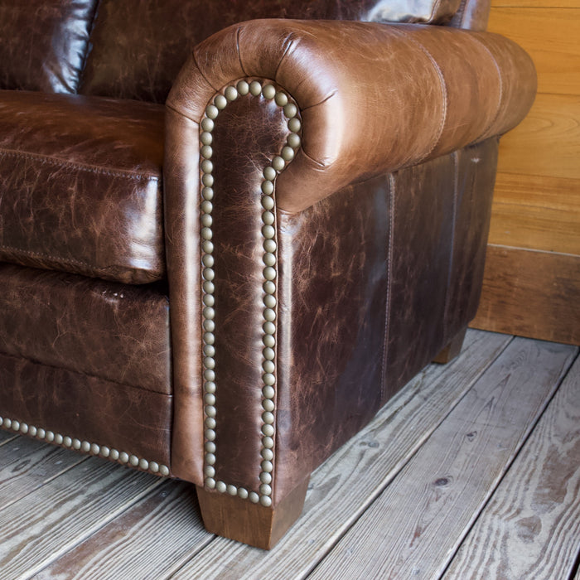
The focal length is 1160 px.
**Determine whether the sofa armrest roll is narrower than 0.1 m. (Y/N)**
N

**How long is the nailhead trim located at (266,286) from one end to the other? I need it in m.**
0.52 m

